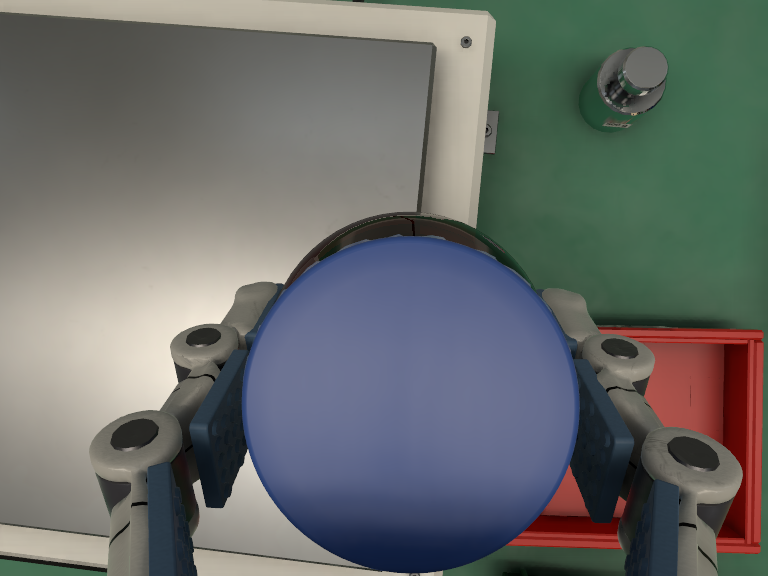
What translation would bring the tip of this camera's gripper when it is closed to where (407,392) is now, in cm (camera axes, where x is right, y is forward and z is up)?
(-0.3, -6.8, 0.1)

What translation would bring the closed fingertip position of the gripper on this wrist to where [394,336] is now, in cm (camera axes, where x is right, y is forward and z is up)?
(-0.5, -6.8, 0.9)

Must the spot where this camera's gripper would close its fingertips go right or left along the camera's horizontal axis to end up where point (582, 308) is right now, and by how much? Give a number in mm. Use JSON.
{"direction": "right", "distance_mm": 46}

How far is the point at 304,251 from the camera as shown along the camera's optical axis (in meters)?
0.25

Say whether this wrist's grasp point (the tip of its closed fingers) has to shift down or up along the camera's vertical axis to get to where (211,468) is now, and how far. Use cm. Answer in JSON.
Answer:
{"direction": "down", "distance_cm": 1.9}

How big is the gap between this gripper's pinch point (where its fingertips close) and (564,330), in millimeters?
40

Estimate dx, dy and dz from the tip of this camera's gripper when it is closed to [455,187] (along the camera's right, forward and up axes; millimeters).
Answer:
(31, 131, 68)

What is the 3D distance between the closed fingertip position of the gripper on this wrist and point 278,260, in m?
0.13

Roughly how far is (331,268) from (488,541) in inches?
1.70

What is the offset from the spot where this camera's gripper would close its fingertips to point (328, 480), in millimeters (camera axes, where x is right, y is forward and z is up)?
(-14, -68, -11)

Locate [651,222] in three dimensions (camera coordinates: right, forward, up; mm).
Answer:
(195, 377, 48)

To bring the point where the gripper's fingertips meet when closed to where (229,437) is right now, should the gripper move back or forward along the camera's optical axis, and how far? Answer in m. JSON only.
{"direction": "back", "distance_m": 0.035}

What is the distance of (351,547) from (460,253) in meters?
0.04

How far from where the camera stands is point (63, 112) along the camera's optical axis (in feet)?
0.85

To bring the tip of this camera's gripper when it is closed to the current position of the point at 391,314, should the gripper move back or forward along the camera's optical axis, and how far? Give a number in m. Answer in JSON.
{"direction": "back", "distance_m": 0.068}

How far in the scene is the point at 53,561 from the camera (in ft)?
0.94

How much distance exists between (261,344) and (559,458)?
4.4 cm

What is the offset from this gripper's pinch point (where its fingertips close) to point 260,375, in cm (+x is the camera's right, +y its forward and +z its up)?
(-2.4, -6.7, 0.3)

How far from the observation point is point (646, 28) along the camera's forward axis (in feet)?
1.24

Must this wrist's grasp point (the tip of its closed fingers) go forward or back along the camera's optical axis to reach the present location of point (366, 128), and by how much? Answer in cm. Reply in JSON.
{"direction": "forward", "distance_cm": 11.2}
